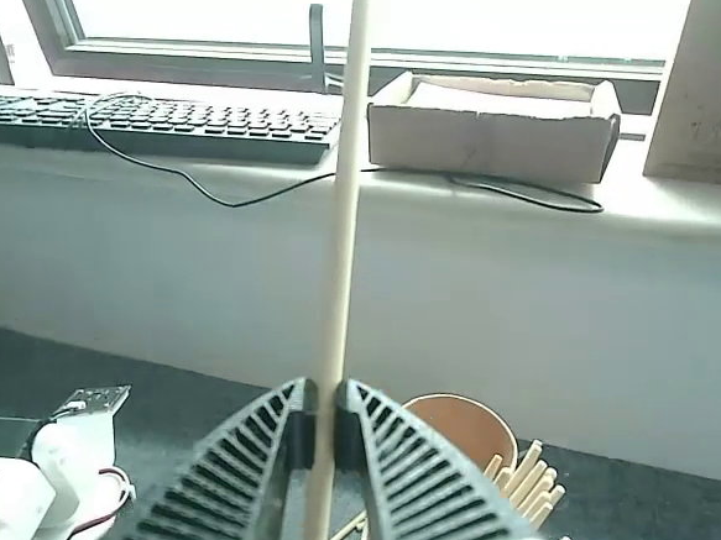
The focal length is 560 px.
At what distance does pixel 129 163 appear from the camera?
50.6cm

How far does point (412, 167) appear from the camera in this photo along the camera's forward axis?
0.449m

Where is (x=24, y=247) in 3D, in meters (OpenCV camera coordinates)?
(-0.377, -0.025, 0.632)

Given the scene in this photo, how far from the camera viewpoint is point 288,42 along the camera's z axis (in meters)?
0.725

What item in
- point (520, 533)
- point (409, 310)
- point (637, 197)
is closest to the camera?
point (520, 533)

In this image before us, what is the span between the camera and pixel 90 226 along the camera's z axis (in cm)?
58.2

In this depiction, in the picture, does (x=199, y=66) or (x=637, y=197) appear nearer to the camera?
(x=637, y=197)

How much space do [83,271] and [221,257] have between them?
185 millimetres

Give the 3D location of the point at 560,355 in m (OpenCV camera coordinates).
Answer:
(0.178, 0.076, 0.494)

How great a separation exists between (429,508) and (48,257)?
2.130ft

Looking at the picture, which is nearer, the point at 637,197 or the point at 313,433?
the point at 313,433

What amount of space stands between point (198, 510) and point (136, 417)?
56.5 cm

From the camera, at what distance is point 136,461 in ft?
1.792

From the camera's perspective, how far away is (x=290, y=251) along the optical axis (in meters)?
0.522

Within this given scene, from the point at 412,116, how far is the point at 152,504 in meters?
0.379

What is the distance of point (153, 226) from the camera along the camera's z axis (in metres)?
0.555

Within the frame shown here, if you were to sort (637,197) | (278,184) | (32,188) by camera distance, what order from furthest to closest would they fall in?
(32,188) → (278,184) → (637,197)

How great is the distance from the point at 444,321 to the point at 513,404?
0.112 meters

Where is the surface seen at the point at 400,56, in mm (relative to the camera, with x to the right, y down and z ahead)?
(48, -261, 689)

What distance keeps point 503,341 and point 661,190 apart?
7.01 inches

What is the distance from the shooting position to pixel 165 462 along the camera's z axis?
543mm

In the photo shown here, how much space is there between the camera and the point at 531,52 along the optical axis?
25.49 inches
